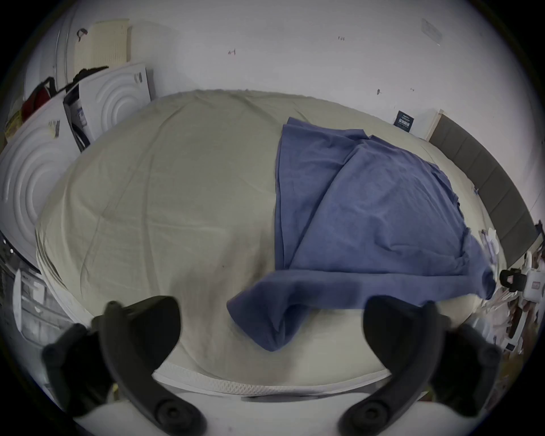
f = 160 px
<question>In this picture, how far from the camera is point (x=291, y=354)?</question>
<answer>~11.1cm</answer>
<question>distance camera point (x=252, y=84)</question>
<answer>~79.3cm</answer>
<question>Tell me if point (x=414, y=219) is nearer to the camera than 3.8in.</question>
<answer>nope</answer>
